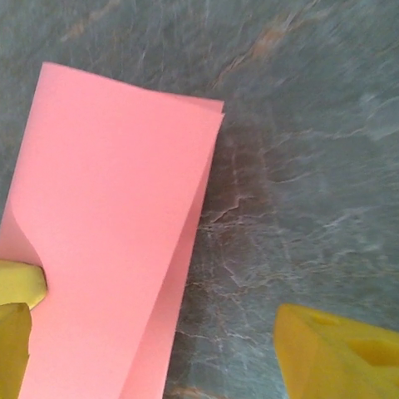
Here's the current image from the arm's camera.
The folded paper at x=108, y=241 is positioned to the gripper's left.
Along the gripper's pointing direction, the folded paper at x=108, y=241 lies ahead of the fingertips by 1.9 in.
